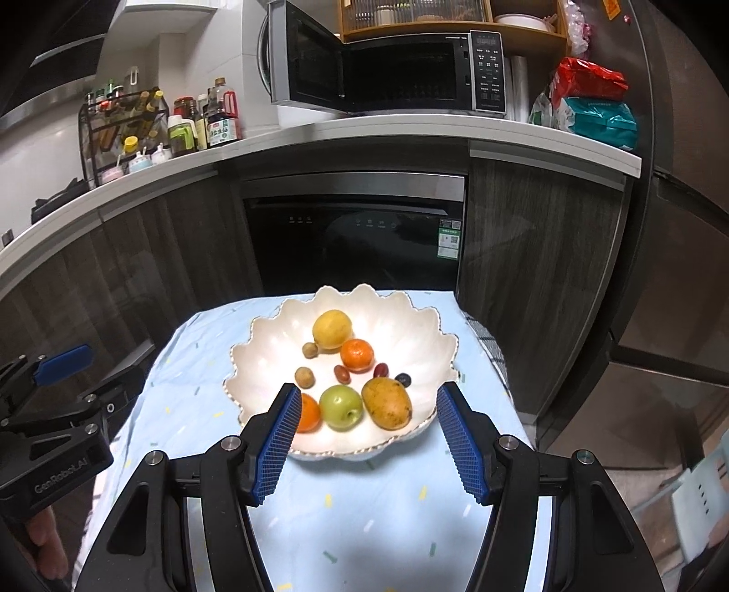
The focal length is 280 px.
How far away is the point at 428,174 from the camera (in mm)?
468

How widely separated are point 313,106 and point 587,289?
0.67m

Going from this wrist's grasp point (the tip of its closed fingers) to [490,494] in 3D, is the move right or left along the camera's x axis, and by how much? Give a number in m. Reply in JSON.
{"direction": "right", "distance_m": 0.032}

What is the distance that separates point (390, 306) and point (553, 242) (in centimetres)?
34.0

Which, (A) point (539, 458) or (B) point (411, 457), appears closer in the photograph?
(A) point (539, 458)

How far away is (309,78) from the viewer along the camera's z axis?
0.39 meters

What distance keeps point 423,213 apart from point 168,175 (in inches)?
22.98

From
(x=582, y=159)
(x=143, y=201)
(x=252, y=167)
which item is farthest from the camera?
(x=252, y=167)

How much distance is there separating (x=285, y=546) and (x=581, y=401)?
0.62m

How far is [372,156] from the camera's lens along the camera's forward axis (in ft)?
1.60

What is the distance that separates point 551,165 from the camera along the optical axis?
357mm

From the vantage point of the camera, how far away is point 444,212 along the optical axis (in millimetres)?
500

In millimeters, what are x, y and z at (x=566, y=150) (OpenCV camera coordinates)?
(317, -265, 308)

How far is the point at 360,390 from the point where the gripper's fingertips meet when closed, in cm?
22.6

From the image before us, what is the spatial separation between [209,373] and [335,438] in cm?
23.2

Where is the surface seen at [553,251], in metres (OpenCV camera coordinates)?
(0.354, -0.122, 0.443)

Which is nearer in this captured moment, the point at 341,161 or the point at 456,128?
the point at 456,128

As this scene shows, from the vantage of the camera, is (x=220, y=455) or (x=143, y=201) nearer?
(x=220, y=455)

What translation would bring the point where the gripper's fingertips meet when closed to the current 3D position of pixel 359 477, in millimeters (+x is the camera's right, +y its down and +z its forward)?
(-11, 132, 129)

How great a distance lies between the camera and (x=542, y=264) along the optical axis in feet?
1.54

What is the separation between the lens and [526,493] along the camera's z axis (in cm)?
5.2

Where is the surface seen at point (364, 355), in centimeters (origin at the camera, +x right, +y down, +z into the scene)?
(-0.5, 5.2, 35.8)

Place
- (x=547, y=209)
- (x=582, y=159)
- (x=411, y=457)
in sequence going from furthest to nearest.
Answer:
(x=547, y=209) → (x=582, y=159) → (x=411, y=457)

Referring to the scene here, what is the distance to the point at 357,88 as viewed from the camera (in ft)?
1.94

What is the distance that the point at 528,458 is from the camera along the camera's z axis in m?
0.07

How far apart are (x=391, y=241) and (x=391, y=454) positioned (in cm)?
43.7

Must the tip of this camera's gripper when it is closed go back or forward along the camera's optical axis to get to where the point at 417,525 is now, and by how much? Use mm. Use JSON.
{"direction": "forward", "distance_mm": 79}
